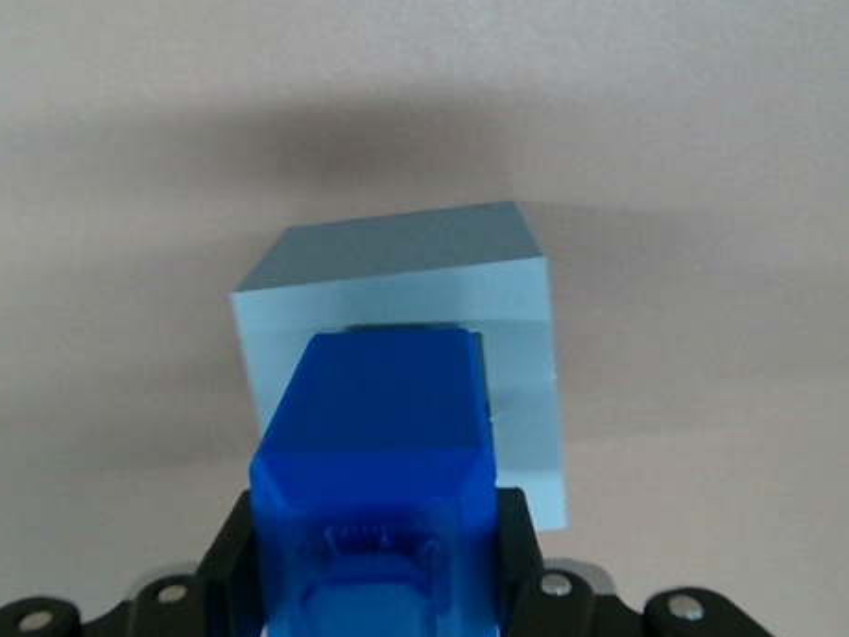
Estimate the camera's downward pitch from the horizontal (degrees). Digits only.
69
